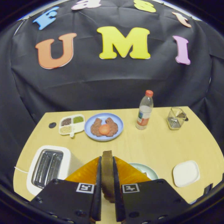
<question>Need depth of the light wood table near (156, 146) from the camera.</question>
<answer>41.1 centimetres</answer>
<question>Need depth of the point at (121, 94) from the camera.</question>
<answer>74.1 centimetres</answer>
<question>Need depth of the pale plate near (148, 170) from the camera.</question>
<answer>29.5 centimetres</answer>
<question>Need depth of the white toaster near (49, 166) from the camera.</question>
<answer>18.7 centimetres</answer>
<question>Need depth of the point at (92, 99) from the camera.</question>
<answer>74.5 centimetres</answer>
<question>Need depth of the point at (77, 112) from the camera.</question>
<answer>65.2 centimetres</answer>
